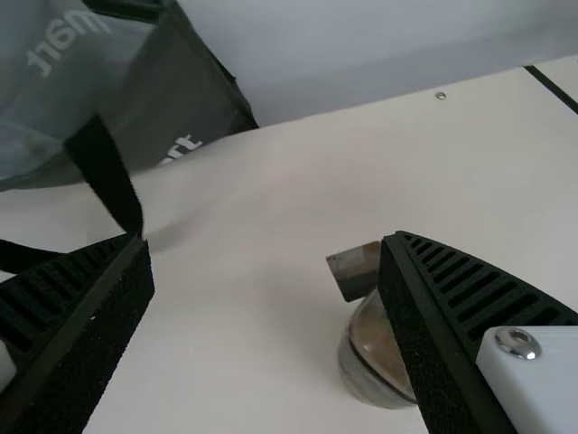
<question>Is the spot at column 393, row 129 nearer than 10 inches to the camera or not? Answer yes or no.</question>
<answer>No.</answer>
<question>Distance of the spot at column 382, row 366 from the lens? No need to be exact. Tell me briefly.</question>
<answer>About 8 inches.</answer>
<question>The spot at column 312, row 263 is how far from the spot at column 203, row 245? No need to be exact. Tell me briefly.</question>
<answer>My estimate is 5 inches.</answer>
